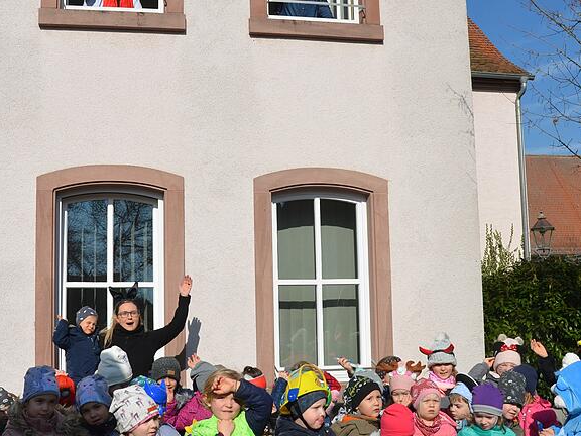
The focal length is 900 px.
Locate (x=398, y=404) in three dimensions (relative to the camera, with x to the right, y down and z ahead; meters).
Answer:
(0.67, 1.16, 5.60)

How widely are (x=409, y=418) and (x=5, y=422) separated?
250 centimetres

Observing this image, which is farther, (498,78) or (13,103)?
(498,78)

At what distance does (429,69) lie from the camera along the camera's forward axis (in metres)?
8.05

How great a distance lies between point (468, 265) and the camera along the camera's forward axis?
7.94 meters

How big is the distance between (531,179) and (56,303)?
32.5 meters

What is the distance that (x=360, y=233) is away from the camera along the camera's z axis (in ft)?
25.8

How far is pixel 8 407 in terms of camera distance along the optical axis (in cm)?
577

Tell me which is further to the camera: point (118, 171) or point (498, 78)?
point (498, 78)

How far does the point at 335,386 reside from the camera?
6477 millimetres

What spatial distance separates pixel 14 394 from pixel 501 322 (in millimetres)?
5407

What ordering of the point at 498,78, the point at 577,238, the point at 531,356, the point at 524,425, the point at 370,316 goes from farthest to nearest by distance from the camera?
the point at 577,238, the point at 498,78, the point at 531,356, the point at 370,316, the point at 524,425

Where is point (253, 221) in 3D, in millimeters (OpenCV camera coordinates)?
(-307, 29, 7480)

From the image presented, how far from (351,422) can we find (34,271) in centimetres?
299

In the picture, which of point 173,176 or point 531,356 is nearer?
point 173,176

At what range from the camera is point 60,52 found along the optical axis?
7.35 metres

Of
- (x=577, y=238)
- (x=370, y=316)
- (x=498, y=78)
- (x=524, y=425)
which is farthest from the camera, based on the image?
(x=577, y=238)

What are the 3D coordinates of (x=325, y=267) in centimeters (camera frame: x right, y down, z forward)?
(30, 43, 781)

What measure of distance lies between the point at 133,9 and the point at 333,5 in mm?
1804

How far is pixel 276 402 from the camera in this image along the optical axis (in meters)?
5.17

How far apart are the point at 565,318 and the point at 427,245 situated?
281 centimetres

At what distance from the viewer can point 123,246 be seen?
743 cm

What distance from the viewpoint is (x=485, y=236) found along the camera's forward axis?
17.4 m
